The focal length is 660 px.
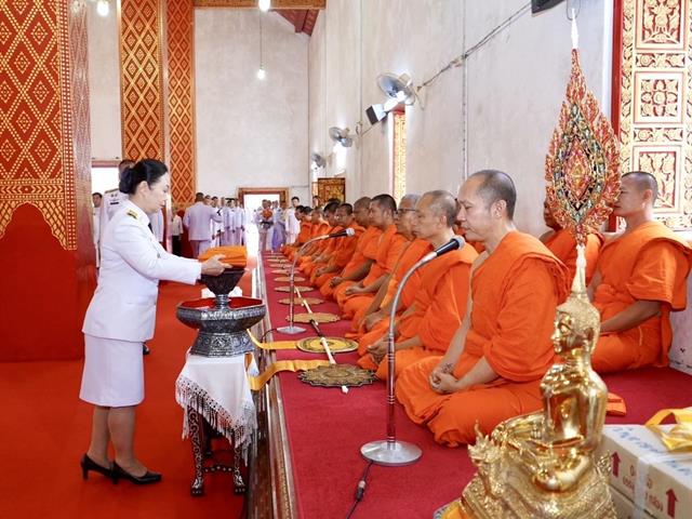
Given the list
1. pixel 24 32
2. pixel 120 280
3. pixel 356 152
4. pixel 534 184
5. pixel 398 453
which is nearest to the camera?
pixel 398 453

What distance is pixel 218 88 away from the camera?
66.2 ft

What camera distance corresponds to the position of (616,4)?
3797 millimetres

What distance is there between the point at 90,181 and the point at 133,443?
11.2 feet

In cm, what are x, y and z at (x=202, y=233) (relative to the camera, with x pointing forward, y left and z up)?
(1334, 291, 54)

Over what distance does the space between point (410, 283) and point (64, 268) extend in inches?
129

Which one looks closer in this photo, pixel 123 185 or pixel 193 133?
pixel 123 185

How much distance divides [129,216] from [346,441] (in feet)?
5.00

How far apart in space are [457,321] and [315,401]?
860mm

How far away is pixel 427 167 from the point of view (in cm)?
753

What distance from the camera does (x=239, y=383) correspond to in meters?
3.12

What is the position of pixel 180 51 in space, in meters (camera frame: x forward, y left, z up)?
(14.88, 3.76, 4.71)

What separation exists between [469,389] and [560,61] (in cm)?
263

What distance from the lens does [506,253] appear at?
265 cm

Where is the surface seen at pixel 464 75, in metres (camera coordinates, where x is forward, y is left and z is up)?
(6.26, -1.13, 1.75)

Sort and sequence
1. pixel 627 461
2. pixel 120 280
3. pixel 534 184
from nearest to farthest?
pixel 627 461 < pixel 120 280 < pixel 534 184

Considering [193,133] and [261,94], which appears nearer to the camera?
[193,133]

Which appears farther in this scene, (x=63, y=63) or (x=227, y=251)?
(x=63, y=63)

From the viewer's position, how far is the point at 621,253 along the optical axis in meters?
3.77

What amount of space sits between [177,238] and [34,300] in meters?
8.82

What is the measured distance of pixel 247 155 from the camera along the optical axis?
67.0 ft

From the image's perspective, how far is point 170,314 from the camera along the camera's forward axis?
809cm

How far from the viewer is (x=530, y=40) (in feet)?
15.9
